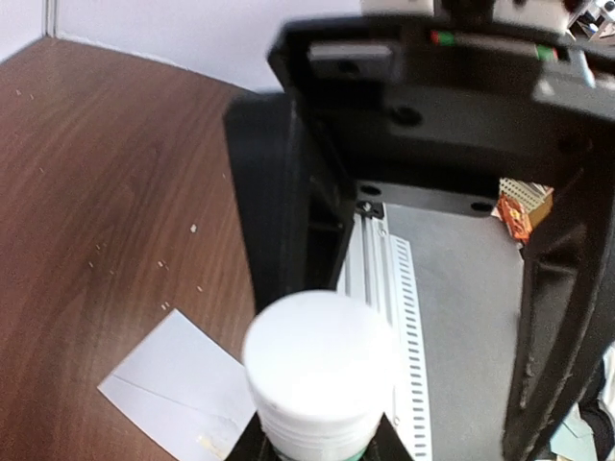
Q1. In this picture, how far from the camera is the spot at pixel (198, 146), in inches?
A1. 17.1

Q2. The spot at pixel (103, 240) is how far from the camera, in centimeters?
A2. 29.5

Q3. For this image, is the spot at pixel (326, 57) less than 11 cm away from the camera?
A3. Yes

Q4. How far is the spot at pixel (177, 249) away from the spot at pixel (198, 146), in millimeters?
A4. 178

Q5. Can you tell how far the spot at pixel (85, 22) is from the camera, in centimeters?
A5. 48.5

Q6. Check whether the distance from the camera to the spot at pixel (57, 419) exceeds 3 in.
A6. Yes

